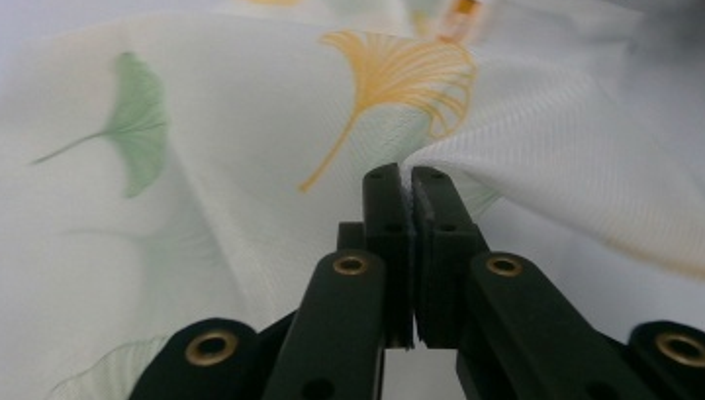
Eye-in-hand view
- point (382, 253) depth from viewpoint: 87 millimetres.
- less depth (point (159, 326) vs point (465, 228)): Point (465, 228).
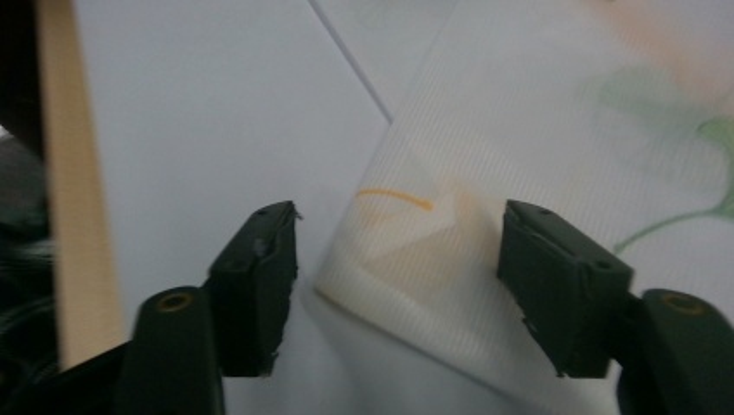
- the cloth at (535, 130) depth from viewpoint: 142 millimetres.
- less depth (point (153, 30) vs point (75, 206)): Point (75, 206).
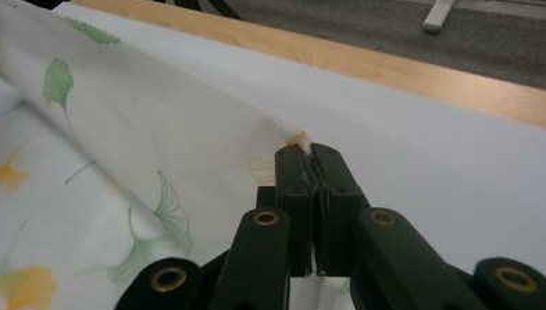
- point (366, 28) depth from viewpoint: 1320 millimetres.
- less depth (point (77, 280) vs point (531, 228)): Point (531, 228).
